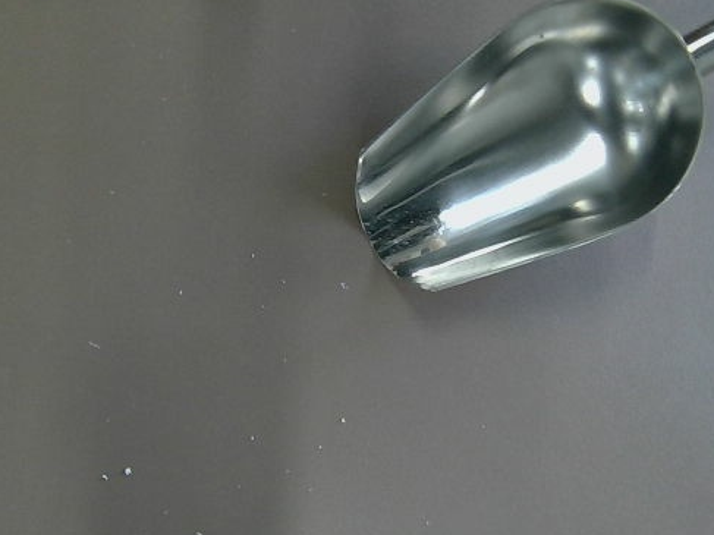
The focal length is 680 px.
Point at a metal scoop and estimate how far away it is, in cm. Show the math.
Pixel: (538, 139)
Opposite edges: (527, 13), (669, 196)
Apparent span = √((669 - 527)² + (196 - 13)²) = 232 px
Real span ≈ 9.5 cm
Depth = focal length × real span / apparent span = 680 × 9.5 / 232 = 27.8 cm
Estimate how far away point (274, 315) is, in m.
0.315
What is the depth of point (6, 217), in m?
0.315
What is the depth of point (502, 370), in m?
0.316
